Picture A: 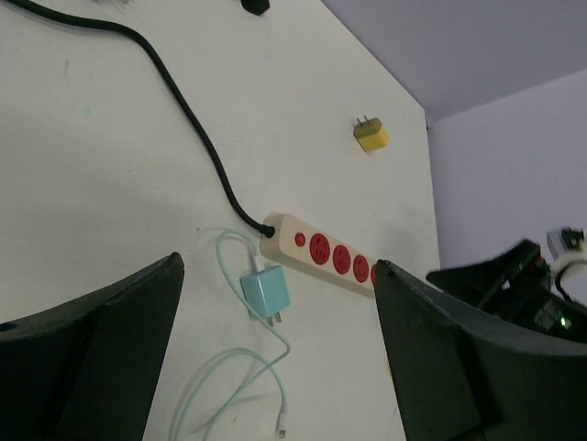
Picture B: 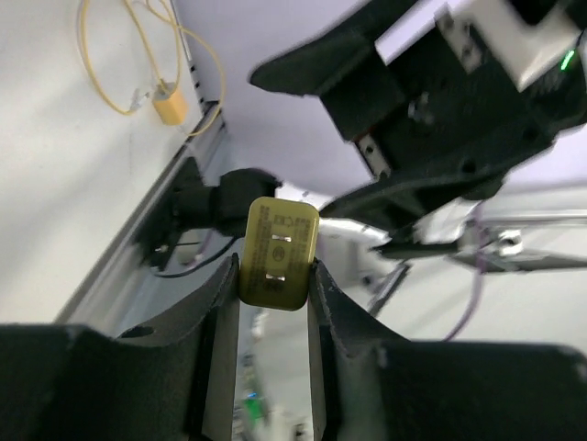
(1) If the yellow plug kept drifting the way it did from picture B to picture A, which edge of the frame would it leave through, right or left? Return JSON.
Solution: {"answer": "right"}
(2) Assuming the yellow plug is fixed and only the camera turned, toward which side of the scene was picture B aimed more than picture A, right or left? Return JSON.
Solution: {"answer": "right"}
